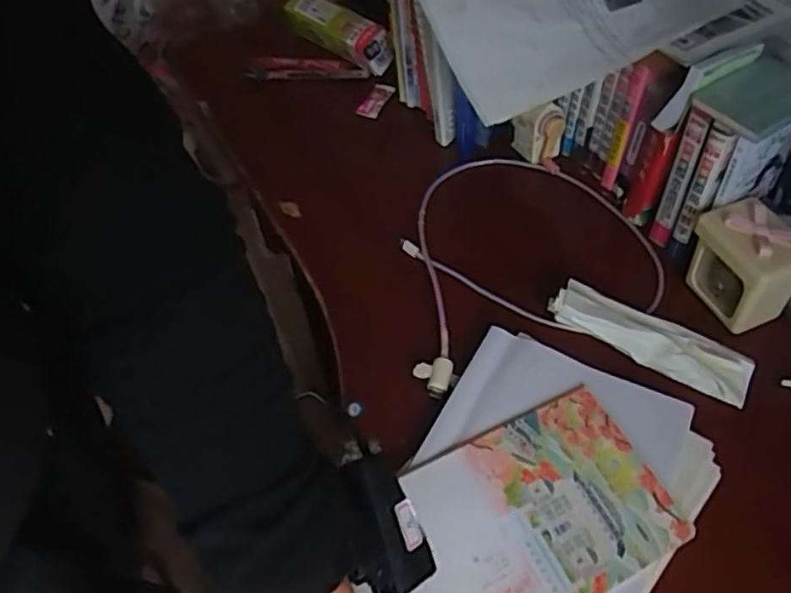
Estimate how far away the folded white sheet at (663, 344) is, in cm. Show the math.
Endpoints: (553, 297), (748, 387)
Physical size ≈ 19.5 cm
Size in the image = √((748 - 553)² + (387 - 297)²) = 215 px
Focal length ≈ 640 px
Distance from the camera = focal length × physical size / size in the image = 640 × 19.5 / 215 = 58.0 cm
